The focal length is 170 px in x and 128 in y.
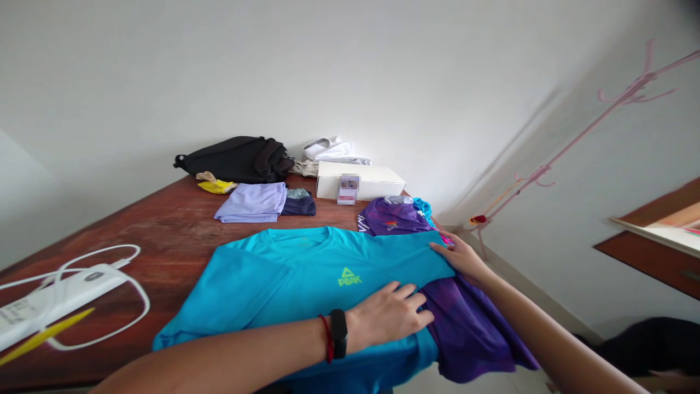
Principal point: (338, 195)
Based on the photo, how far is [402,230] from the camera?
1.632 feet

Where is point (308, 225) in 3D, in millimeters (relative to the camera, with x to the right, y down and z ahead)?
(-91, 121, 510)

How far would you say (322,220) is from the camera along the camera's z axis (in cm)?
54.4

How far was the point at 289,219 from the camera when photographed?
0.54 meters

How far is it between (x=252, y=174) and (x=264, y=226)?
0.30 meters

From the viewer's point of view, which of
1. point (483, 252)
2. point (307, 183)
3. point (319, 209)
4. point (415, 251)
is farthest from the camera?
point (483, 252)

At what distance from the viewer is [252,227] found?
482 millimetres

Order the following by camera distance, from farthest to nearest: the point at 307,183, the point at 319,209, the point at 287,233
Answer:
the point at 307,183 > the point at 319,209 > the point at 287,233

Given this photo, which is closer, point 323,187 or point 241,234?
point 241,234

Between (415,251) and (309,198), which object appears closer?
(415,251)

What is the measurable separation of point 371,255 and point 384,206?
9.71 inches

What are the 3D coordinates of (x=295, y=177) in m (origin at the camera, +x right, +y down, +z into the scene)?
(-0.220, -0.113, 0.863)

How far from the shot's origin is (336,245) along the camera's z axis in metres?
0.45

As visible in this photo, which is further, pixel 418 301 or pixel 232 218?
pixel 232 218

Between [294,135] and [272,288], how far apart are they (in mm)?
1022

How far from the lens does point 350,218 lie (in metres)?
0.57

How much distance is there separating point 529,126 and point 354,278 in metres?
1.47

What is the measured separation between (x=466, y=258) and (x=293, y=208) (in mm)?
472

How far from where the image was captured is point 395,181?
65.5 centimetres

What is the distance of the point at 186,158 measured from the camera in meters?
0.67

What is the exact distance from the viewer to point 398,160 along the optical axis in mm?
1175

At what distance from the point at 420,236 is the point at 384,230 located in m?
0.10

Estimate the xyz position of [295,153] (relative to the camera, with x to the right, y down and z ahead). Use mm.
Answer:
(-270, -335, 1047)
